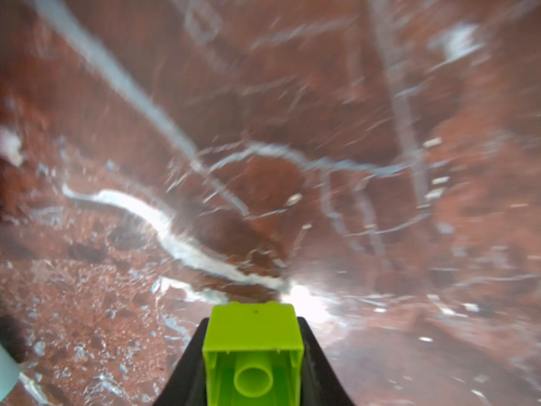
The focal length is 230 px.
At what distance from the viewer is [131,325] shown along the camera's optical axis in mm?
109

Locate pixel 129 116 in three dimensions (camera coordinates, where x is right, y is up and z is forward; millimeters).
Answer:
(-55, 31, 84)

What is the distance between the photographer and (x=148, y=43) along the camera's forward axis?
0.079 m

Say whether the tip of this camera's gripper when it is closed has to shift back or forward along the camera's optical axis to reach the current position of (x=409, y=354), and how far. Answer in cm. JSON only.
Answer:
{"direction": "forward", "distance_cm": 3.0}

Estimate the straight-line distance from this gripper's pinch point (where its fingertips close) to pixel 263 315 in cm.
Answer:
1.5

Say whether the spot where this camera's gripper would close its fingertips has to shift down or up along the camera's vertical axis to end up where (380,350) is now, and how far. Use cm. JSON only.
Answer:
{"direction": "down", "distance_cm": 2.1}

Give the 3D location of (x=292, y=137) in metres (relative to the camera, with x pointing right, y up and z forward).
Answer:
(0.008, 0.024, 0.091)

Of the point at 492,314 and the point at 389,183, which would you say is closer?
the point at 389,183

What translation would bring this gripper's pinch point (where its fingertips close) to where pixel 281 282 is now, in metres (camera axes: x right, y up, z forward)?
(0.013, 0.016, 0.014)

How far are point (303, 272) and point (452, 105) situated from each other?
0.283 ft

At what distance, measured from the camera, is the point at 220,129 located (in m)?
0.088

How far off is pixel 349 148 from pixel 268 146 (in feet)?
0.107

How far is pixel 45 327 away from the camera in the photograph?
0.348ft

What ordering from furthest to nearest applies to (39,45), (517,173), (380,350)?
1. (380,350)
2. (517,173)
3. (39,45)

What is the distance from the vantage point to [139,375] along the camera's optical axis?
0.385 feet

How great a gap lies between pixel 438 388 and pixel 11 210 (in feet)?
0.743

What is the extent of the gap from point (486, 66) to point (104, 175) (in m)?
0.152

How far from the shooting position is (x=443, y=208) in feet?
0.341

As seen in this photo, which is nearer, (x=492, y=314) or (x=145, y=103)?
(x=145, y=103)

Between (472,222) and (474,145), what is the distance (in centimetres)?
3.1

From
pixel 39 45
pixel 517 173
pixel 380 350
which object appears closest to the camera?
pixel 39 45

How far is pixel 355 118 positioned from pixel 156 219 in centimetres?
9.1

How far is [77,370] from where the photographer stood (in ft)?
0.375

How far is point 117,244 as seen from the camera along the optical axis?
0.097 m

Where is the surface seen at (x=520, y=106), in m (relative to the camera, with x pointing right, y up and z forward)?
(0.096, 0.035, 0.095)

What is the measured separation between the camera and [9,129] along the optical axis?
8.2 centimetres
